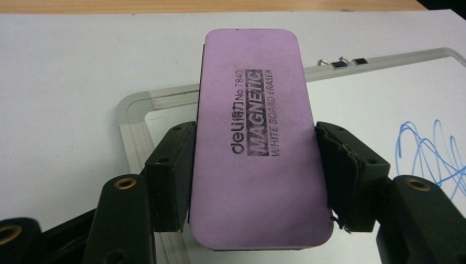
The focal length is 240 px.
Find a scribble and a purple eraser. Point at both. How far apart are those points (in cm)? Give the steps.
Scribble: at (437, 162), depth: about 20.9 cm
Purple eraser: at (259, 208), depth: about 7.8 cm
Difference across the image: about 17.2 cm
Depth difference = 20.9 - 7.8 = 13.1 cm
Straight-line distance = sqrt(difference across the image^2 + depth difference^2) = sqrt(17.2^2 + 13.1^2) = 21.6 cm
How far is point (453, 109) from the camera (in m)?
0.261
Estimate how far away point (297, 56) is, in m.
0.109
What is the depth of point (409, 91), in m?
0.259
